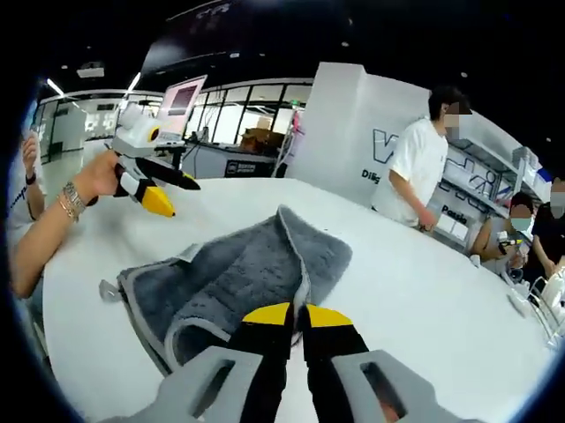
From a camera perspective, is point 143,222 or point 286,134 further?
point 286,134

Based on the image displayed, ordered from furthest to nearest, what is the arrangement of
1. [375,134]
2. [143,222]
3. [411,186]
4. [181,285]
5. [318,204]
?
1. [375,134]
2. [411,186]
3. [318,204]
4. [143,222]
5. [181,285]

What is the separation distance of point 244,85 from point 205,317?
16.143 feet

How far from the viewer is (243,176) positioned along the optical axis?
2325 millimetres

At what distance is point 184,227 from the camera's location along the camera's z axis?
300 millimetres

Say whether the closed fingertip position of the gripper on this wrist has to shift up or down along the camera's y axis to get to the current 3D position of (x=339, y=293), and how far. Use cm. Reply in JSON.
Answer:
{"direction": "down", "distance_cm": 5.4}

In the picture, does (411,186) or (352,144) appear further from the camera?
(352,144)

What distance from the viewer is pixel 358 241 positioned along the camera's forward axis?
0.467 metres

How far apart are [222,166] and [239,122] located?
8.468 feet

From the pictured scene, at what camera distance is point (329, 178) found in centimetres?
256.8

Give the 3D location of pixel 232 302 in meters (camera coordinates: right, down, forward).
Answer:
(-0.059, 0.081, 0.163)

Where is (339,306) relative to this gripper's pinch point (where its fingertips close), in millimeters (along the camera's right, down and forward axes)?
(51, 62, 101)

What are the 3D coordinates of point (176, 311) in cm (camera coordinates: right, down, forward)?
(-10.7, 8.4, 13.1)

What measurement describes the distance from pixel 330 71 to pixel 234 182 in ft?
8.792

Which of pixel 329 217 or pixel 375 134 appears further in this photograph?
pixel 375 134

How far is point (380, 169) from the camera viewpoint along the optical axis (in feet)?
7.671

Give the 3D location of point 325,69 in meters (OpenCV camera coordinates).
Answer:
(0.495, -2.339, 2.151)

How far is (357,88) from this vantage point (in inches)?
80.54

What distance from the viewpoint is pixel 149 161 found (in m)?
0.245

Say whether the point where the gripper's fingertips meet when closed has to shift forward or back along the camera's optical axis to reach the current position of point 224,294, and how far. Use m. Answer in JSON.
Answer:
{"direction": "forward", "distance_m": 0.043}

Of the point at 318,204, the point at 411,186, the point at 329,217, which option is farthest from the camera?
the point at 411,186

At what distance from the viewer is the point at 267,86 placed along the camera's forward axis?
3360 millimetres

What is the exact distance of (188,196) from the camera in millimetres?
436

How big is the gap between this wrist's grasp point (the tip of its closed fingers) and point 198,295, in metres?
0.111

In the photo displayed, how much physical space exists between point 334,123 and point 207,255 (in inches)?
104.29

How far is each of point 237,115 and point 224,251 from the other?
4.674 meters

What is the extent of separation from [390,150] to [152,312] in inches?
108.99
